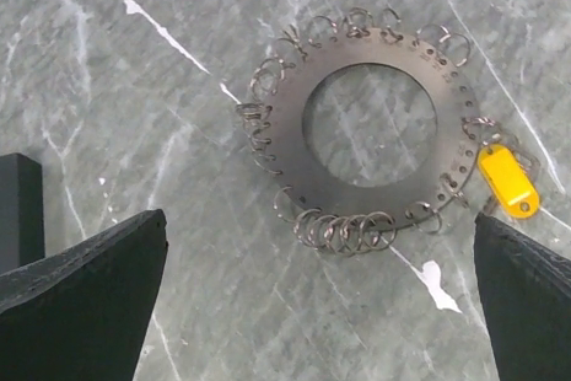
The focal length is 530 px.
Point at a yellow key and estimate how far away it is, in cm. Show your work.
Position in the image: (508, 182)
Opposite edges: (486, 149), (530, 215)
Size in pixels = √((530 - 486)² + (215 - 149)²) = 79 px
True size ≈ 4.8 cm
Depth = focal length · true size / size in pixels = 530 · 4.8 / 79 = 32.2 cm
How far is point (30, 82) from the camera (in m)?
0.378
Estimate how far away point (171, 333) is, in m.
0.312
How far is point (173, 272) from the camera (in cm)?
32.4
